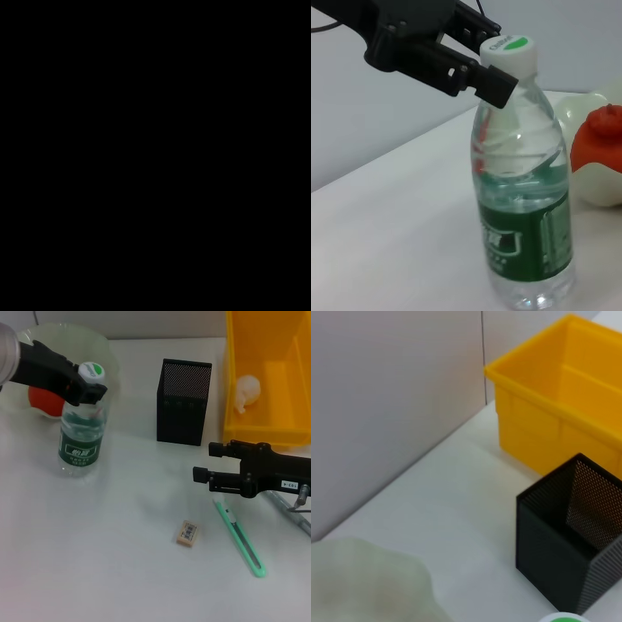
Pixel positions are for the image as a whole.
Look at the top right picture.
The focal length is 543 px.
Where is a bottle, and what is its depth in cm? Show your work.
Location: (522, 208)
Endpoints: (473, 177), (567, 169)
Span in the image = sqrt((567 - 473)^2 + (177 - 169)^2) = 94 px
Physical span ≈ 6.0 cm
Distance from the camera = focal length * physical span / span in the image = 543 * 6.0 / 94 = 34.7 cm
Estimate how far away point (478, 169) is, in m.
0.341
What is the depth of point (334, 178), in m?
0.826
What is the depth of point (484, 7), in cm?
88.2
